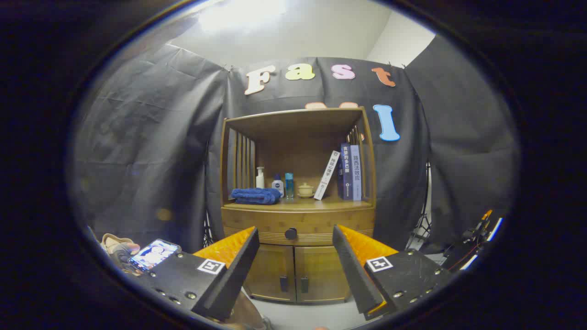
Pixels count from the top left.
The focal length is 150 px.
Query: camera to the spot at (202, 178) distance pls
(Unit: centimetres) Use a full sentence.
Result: The estimated depth of the spot at (202, 178) from the camera is 84.3 cm.
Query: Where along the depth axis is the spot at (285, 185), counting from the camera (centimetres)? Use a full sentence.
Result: Seen from the camera, the spot at (285, 185) lies at a depth of 83.6 cm.
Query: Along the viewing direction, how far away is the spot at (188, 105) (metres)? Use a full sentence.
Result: Looking through the camera, the spot at (188, 105) is about 0.698 m away.
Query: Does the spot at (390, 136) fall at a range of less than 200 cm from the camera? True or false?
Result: true
